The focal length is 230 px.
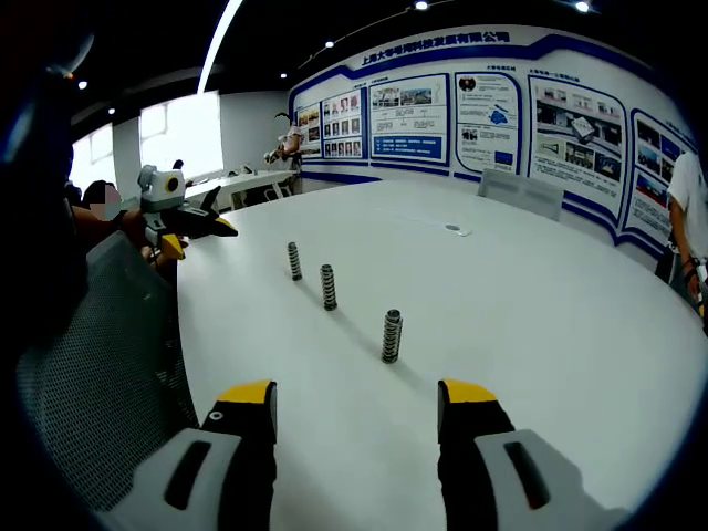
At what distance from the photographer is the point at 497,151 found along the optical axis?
161.9 centimetres

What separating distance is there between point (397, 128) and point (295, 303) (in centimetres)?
269.1

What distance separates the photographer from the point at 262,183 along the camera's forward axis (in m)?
1.990

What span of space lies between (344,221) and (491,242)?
367 mm

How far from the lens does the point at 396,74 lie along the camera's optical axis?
6.354 ft

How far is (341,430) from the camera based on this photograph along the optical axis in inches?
6.00

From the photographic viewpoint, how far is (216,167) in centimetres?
341.3

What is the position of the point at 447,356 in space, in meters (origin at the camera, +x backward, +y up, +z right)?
(-0.215, -0.086, 0.091)

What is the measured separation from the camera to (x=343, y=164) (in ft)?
10.606

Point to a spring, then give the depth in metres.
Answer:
(389,335), 0.195 metres

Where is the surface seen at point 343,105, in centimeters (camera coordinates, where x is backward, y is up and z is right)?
(-273.6, 240.9, -20.8)

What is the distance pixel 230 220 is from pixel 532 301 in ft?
2.660

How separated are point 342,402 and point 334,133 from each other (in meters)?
3.697

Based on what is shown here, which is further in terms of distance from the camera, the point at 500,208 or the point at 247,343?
the point at 500,208

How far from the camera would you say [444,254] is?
16.31 inches

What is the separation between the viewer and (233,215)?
28.46 inches

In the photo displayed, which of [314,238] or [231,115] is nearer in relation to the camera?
[314,238]

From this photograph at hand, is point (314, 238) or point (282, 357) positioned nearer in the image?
point (282, 357)
